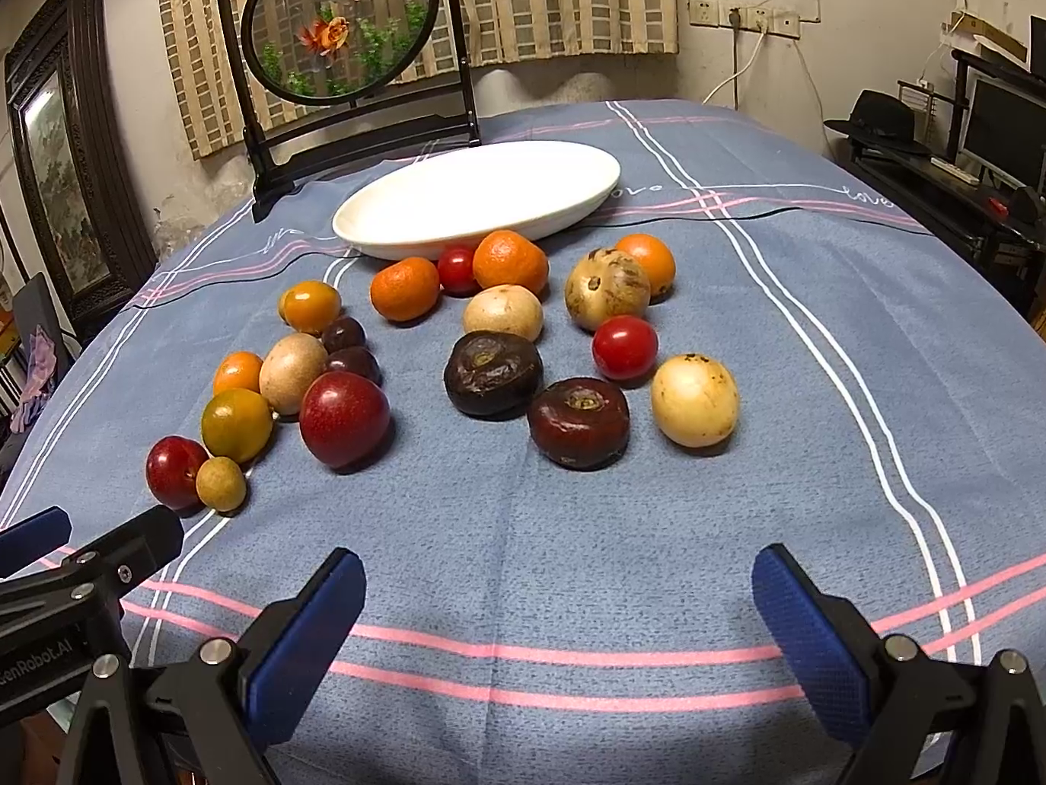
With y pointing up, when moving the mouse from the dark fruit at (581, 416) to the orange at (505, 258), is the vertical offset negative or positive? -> positive
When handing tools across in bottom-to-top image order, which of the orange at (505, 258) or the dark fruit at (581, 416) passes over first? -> the dark fruit
